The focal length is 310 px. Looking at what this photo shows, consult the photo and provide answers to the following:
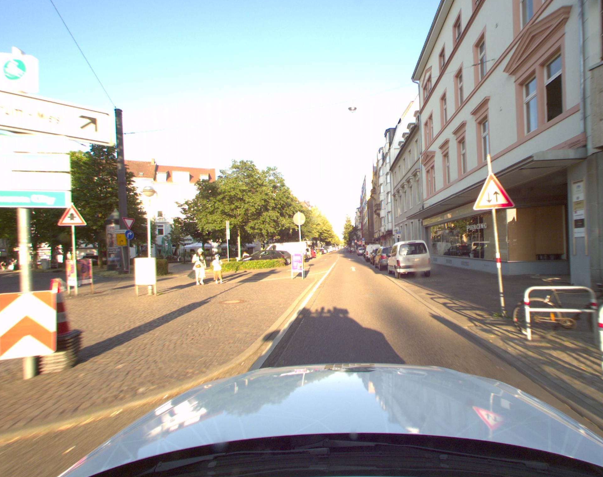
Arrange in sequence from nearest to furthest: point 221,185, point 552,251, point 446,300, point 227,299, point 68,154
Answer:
1. point 68,154
2. point 446,300
3. point 227,299
4. point 552,251
5. point 221,185

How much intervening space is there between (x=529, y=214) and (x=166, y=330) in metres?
13.1

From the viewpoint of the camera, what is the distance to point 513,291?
27.0 feet

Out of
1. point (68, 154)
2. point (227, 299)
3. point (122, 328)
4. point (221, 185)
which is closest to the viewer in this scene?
point (68, 154)

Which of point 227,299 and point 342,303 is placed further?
point 227,299

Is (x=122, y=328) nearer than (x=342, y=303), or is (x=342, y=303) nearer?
(x=122, y=328)

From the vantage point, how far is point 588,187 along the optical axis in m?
7.34

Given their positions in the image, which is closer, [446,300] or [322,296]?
[446,300]

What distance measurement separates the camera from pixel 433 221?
2148cm

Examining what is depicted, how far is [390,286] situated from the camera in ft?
38.8

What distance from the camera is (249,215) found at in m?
27.4

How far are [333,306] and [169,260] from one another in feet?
154

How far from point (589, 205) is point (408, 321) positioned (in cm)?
626

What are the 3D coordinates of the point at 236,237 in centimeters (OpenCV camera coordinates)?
(-701, -8, 3550)

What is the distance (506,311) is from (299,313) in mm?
4702

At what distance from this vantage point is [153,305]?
9110 mm

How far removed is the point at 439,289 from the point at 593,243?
4.43m

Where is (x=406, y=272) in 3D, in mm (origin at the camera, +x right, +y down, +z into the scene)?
(4978, 1603, 13896)

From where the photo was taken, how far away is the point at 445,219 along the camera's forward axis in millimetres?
18673

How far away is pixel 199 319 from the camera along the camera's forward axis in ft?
23.4

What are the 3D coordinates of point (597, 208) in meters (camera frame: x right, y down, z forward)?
(7.77, -0.78, 7.03)

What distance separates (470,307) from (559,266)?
23.4 feet

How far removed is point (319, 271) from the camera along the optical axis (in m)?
20.3
